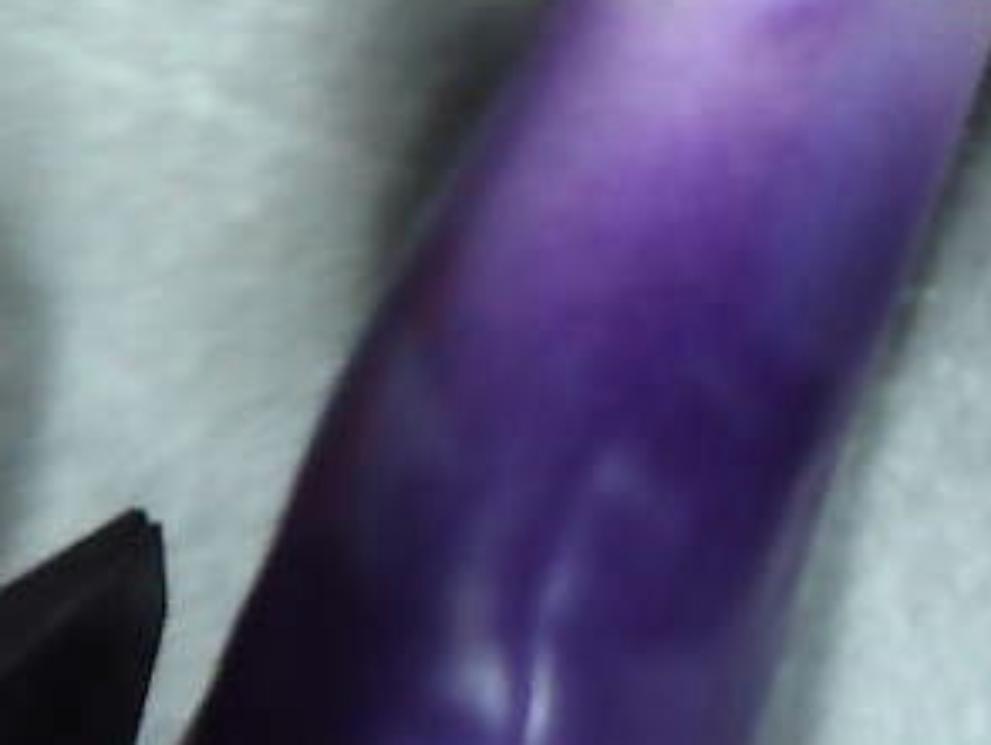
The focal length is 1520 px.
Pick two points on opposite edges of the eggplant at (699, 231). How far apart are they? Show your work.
Actual span ≈ 3.3 cm
Opposite edges: (470, 150), (895, 301)
Span in the image = √((895 - 470)² + (301 - 150)²) = 451 px
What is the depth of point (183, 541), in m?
0.151
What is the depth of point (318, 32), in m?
0.141
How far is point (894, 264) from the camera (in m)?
0.110
